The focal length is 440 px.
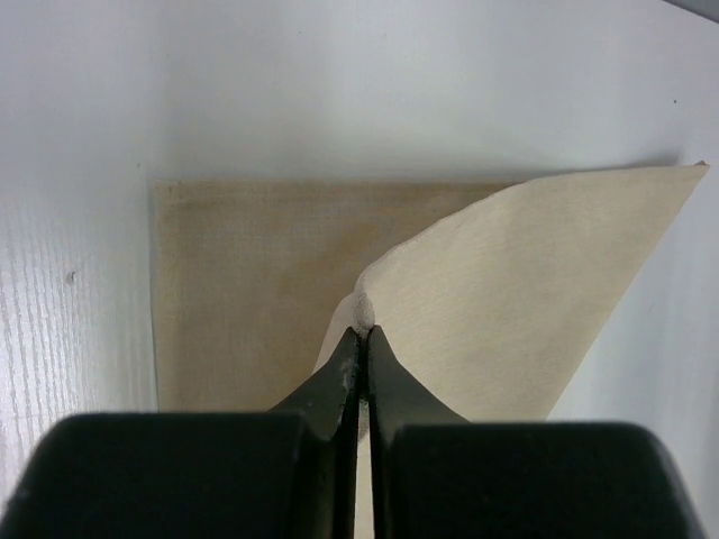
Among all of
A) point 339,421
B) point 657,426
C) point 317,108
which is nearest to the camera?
point 339,421

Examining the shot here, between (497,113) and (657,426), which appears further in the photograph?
(657,426)

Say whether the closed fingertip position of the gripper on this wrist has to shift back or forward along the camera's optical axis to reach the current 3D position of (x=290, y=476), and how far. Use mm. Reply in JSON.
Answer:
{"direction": "back", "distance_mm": 113}

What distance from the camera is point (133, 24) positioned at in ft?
0.614

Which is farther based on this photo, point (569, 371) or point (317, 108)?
point (569, 371)

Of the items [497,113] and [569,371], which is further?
[569,371]

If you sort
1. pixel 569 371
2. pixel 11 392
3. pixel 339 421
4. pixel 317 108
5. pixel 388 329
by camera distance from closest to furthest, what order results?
pixel 339 421 → pixel 11 392 → pixel 317 108 → pixel 388 329 → pixel 569 371

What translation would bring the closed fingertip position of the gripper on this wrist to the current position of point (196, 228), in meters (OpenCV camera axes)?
(-0.081, -0.040, 0.065)

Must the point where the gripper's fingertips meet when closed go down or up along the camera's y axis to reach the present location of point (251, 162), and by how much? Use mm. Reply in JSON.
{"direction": "up", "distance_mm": 74}

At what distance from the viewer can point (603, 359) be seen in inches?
16.50

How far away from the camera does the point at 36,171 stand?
180mm

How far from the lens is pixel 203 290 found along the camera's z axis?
0.727ft

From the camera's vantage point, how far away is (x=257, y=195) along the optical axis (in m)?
0.227

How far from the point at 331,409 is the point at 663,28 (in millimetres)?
463

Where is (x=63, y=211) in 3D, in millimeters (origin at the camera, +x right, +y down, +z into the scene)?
(-129, -26, 187)

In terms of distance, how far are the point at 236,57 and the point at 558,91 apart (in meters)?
0.238

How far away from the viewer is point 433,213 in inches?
11.14

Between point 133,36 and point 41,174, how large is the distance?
0.071 m

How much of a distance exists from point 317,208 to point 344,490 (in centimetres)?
19.8

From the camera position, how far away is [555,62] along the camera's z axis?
1.045 ft

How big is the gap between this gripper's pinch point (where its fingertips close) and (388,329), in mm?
131

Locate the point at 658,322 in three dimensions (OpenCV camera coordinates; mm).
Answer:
(311, 54, 462)

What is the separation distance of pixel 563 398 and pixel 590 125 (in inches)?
9.31

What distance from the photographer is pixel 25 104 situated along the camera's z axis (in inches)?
6.86

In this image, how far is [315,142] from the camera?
0.237 metres

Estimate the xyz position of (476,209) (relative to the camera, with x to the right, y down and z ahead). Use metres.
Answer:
(0.076, -0.043, 0.300)

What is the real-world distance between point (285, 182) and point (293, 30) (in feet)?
0.250
